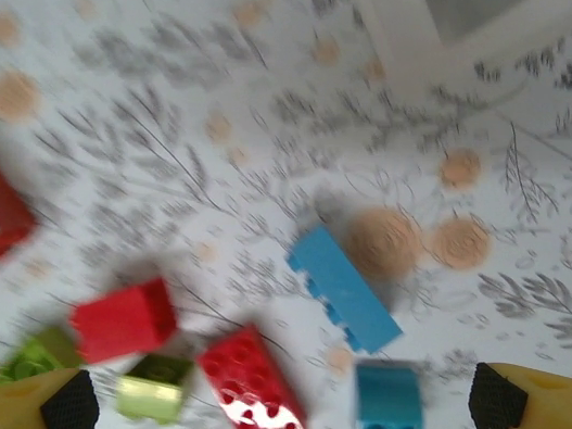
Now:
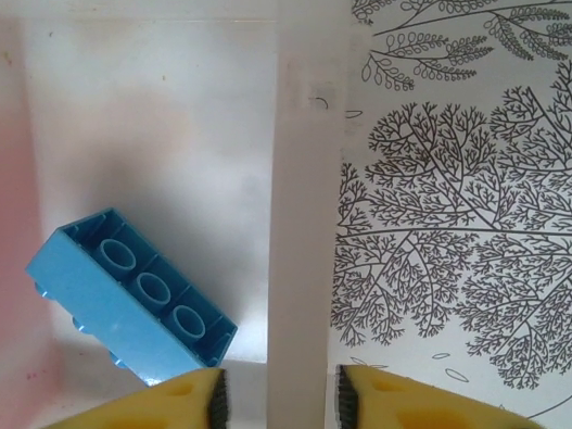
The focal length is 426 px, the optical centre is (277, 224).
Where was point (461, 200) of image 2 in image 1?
out of view
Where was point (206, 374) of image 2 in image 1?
on the gripper
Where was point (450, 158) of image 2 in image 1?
out of view
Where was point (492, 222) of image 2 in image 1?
out of view
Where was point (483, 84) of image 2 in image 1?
out of view
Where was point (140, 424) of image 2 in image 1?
on the gripper
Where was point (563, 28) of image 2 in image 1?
out of view
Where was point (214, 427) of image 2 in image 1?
on the gripper
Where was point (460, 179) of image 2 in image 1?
out of view
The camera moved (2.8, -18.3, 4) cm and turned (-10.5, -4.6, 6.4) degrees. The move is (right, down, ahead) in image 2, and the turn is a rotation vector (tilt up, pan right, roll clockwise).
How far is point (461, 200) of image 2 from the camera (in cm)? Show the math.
Match in image 1: out of view, so can't triangulate
Depth ≈ 13.7 cm
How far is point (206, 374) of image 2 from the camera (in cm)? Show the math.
Match in image 1: it moves with the camera, so can't triangulate
Depth ≈ 8.5 cm
